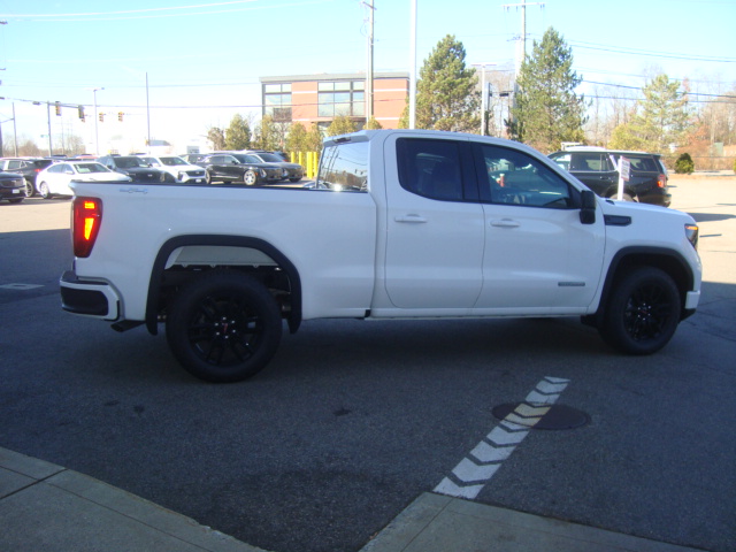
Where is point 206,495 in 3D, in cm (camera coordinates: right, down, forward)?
(-85, 116, 366)

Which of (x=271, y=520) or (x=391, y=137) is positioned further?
(x=391, y=137)

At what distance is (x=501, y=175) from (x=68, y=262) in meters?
8.48

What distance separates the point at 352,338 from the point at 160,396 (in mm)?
2403

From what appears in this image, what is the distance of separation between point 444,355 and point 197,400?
7.93 feet

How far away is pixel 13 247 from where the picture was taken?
45.2 ft

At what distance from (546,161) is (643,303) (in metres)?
1.65

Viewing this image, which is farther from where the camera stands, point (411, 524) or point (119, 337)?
point (119, 337)

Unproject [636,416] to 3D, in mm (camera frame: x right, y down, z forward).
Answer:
(1904, 999, 4910)

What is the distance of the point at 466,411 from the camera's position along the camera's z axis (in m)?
4.97

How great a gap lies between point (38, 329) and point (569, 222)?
17.6ft

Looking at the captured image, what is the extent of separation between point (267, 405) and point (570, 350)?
325 centimetres

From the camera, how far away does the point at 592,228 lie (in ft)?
20.2

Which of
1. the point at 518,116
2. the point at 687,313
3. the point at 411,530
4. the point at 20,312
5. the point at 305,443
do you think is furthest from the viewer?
the point at 518,116

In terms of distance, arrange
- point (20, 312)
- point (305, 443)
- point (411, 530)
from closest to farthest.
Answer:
point (411, 530) < point (305, 443) < point (20, 312)

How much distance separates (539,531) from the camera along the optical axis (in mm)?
3326

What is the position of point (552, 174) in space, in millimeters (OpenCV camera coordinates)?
(1635, -901, 6133)

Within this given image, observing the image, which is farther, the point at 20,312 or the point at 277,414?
the point at 20,312

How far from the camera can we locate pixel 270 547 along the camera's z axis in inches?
125

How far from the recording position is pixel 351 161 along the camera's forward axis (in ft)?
19.9

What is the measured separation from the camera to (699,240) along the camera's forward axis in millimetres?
15258

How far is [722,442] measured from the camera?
4.47 metres

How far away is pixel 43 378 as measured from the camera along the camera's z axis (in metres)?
5.51
